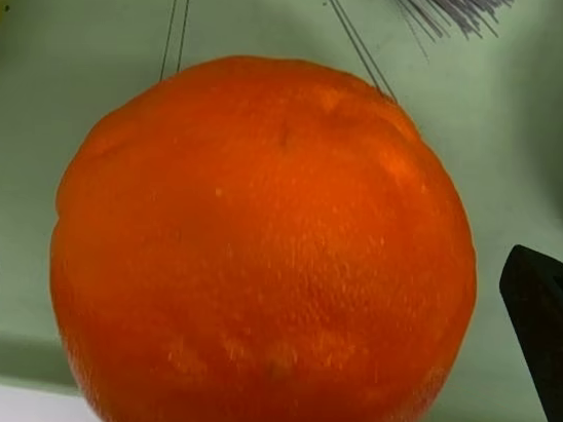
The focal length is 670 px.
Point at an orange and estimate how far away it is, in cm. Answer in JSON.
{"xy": [262, 253], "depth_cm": 8.9}
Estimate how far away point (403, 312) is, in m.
0.09
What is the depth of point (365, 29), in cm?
14.2
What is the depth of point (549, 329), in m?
0.10
